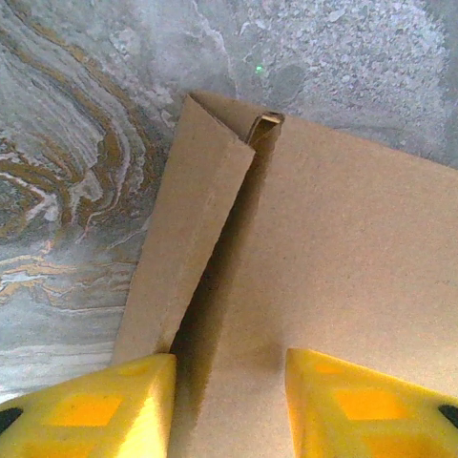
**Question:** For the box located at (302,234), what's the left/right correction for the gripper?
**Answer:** Right 1.8 centimeters.

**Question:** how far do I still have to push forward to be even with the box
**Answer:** 1.0 centimeters.

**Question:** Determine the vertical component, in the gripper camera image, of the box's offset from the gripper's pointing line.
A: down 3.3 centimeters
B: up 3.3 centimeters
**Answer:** B: up 3.3 centimeters

